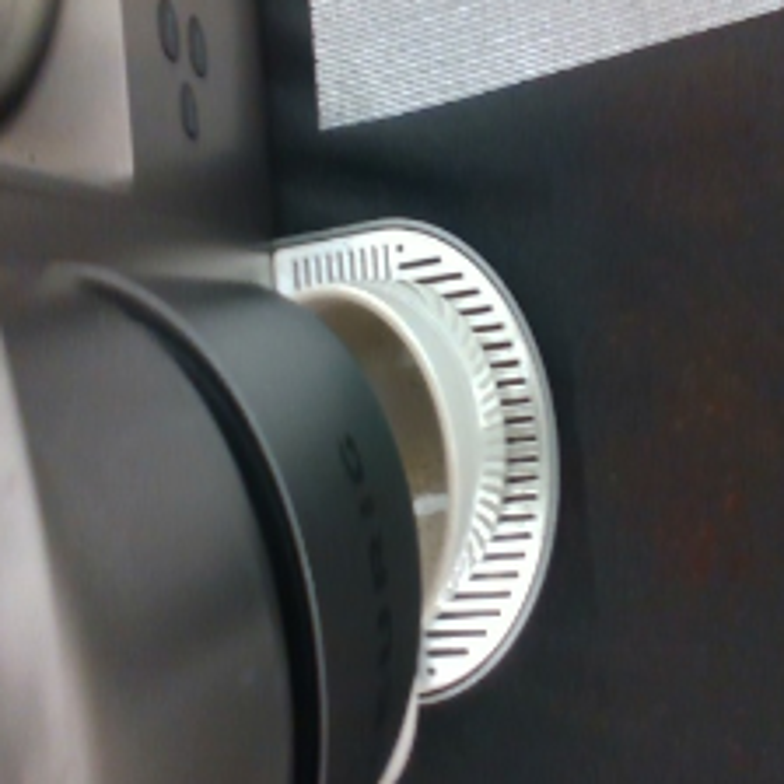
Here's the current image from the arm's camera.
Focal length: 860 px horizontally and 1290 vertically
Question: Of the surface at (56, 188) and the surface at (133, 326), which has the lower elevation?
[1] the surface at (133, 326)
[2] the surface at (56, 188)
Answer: 2

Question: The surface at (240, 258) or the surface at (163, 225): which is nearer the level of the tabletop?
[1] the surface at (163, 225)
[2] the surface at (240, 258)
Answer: 2

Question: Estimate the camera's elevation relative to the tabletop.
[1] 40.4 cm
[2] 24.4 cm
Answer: 1

